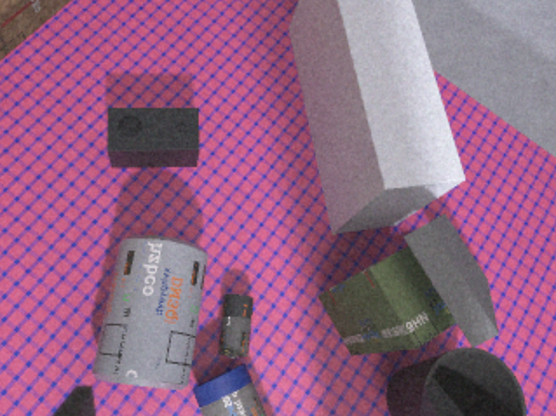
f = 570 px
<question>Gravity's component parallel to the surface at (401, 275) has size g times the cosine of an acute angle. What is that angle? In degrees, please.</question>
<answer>90</answer>
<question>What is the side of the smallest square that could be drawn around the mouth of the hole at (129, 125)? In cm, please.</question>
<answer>2.1</answer>
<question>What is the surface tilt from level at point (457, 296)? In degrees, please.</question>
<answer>33</answer>
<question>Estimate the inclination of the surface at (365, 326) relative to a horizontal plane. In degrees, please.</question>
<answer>90</answer>
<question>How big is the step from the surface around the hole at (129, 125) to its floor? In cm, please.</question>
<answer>0.8</answer>
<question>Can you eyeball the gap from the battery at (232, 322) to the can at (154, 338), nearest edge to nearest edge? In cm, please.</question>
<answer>2.4</answer>
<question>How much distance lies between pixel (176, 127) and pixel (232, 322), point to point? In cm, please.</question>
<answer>17.7</answer>
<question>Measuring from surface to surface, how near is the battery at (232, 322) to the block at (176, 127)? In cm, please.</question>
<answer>12.5</answer>
